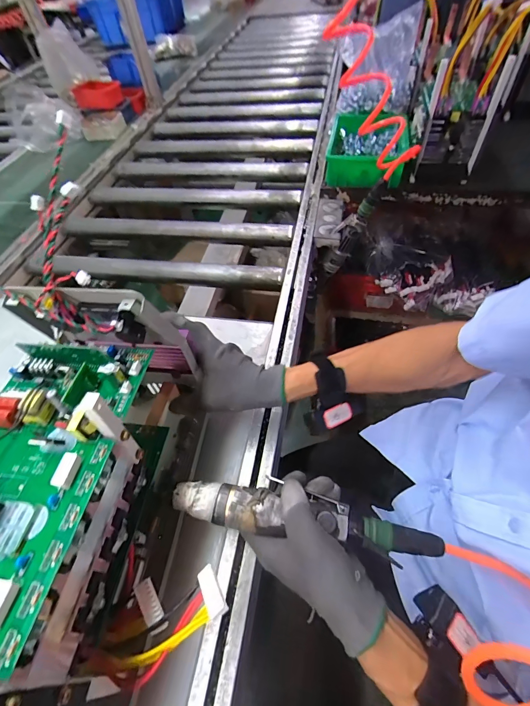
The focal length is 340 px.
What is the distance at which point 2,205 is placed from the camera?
2.866ft

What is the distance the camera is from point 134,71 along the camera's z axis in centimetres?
119.8

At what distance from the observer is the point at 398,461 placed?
49.1 cm

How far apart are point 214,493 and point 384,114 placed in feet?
3.261

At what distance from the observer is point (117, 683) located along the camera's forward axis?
0.276 meters

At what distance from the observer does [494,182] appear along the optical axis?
75.8cm

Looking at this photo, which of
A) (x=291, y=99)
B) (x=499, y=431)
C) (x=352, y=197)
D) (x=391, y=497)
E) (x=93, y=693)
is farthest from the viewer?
(x=291, y=99)

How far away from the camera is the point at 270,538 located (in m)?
0.328

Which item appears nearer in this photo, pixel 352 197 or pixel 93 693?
pixel 93 693

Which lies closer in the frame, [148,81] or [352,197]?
[352,197]

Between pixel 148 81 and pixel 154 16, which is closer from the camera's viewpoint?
pixel 148 81

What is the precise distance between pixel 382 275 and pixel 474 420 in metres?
0.571

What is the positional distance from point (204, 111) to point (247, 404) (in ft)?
4.717

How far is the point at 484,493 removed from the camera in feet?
1.176

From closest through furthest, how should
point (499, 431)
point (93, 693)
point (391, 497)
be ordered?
point (93, 693)
point (499, 431)
point (391, 497)

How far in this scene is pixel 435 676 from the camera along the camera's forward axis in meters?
0.278

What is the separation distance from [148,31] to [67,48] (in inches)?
49.13

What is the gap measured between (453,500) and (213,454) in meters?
0.284

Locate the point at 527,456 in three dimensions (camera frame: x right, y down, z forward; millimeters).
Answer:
(255, 101, 326)

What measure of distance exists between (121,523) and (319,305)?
91.9 cm

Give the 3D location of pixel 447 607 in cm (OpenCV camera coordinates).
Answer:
(16.5, 23.0, 30.3)

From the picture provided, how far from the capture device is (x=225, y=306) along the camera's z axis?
4.124 feet

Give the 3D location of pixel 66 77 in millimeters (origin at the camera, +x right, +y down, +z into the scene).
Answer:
(-694, -962, 1171)
